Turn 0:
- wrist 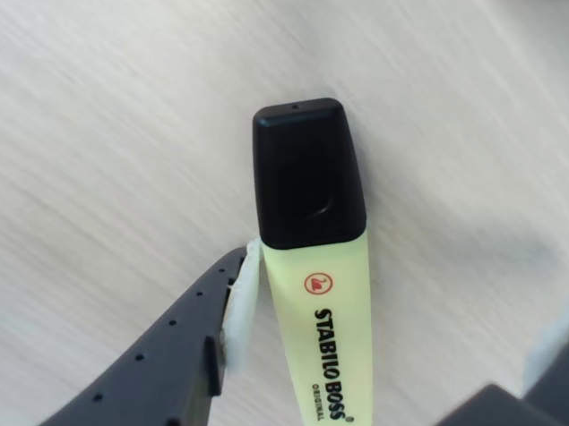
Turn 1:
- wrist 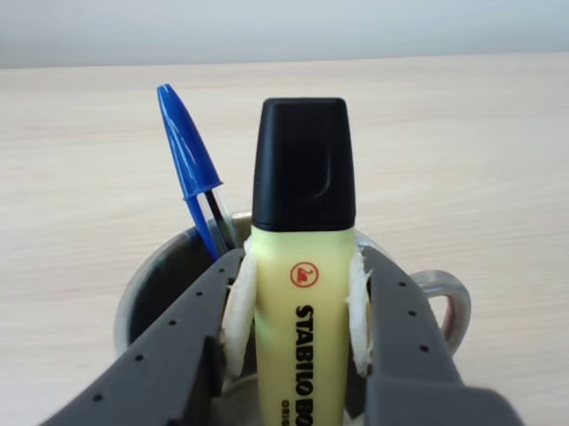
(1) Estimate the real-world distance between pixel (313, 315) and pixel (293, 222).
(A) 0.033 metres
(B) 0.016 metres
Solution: (A) 0.033 metres
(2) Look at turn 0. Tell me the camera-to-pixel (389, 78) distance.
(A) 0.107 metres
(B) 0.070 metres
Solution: (A) 0.107 metres
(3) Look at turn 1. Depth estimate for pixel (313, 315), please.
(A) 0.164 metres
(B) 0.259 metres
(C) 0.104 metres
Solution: (C) 0.104 metres
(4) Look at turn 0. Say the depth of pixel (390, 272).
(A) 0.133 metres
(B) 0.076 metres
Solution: (A) 0.133 metres
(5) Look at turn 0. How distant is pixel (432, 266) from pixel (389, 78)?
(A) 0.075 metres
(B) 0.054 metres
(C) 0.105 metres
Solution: (A) 0.075 metres
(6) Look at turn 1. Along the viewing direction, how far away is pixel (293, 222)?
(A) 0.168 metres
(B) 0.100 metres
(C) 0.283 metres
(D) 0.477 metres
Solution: (B) 0.100 metres
